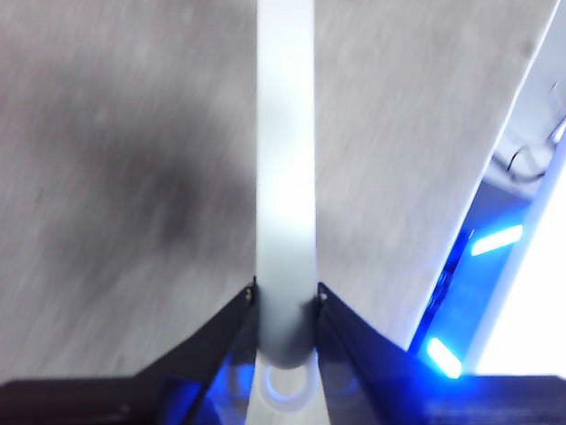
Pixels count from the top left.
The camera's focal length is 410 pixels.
Along the viewing direction, how far away is the spot at pixel (246, 371), in cm? 11.1
Give the depth of the spot at pixel (339, 279) relative to the camera. (in cm) 25.3
Looking at this photo, what's the depth of the spot at pixel (262, 94), in cm? 11.5
Quick one: depth of the spot at pixel (153, 219), in cm? 26.7
So how far away from us is the spot at pixel (186, 280) in this picture, in cm? 26.0
I want to know how far the spot at pixel (140, 135) is from the spot at pixel (153, 219). (in cm) 5.8
Tell me the distance from the camera to the spot at pixel (14, 134). (in cm) 28.5
Tell me the distance from the viewpoint to the spot at pixel (140, 135). (in cm) 27.6
